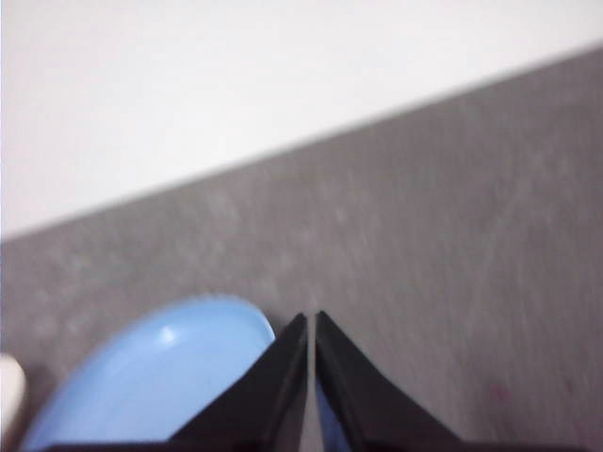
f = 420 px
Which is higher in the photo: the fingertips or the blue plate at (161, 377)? The fingertips.
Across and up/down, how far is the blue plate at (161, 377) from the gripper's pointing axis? Left: 12.4 centimetres, then down: 17.6 centimetres.
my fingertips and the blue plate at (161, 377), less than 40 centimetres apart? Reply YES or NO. YES.
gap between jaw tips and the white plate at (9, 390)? Around 41.3 centimetres.
